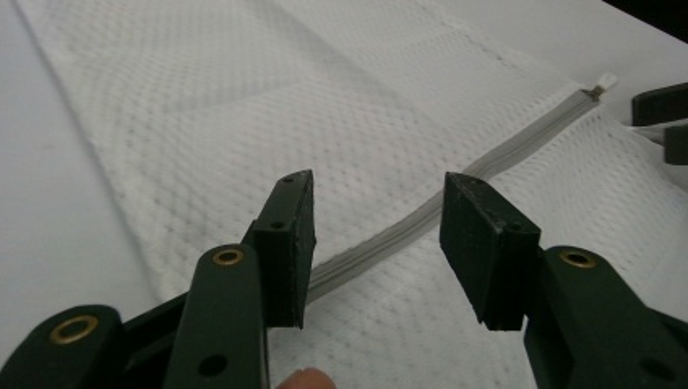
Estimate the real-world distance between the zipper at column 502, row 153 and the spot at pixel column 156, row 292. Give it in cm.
The distance is about 20.0 cm.
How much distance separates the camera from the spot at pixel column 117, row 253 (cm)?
The spot at pixel column 117, row 253 sits about 14.3 cm away.
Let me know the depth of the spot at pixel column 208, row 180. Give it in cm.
Close to 17.1 cm.
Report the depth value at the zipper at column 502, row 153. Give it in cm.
It's roughly 21.8 cm from the lens.
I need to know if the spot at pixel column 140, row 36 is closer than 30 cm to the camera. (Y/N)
Y
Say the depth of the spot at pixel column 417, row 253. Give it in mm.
I'd say 166 mm.
